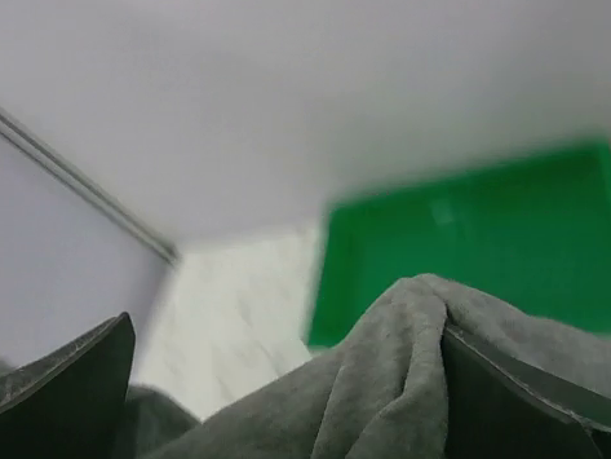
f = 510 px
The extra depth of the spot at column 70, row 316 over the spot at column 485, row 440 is 0.771 meters.
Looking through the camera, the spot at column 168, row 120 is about 0.738 meters away.
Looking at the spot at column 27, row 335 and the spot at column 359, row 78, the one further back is the spot at column 27, row 335.
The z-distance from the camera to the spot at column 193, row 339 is 0.919 meters.
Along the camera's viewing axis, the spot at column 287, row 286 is 0.869 meters out.
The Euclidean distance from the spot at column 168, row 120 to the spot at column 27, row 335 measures 0.430 meters.
